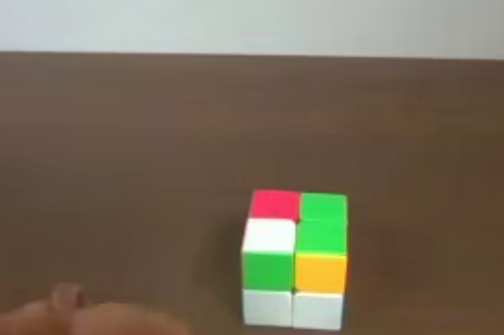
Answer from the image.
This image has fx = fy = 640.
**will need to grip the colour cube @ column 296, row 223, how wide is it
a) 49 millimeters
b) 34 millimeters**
a) 49 millimeters

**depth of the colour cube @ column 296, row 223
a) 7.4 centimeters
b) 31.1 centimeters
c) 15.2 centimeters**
b) 31.1 centimeters

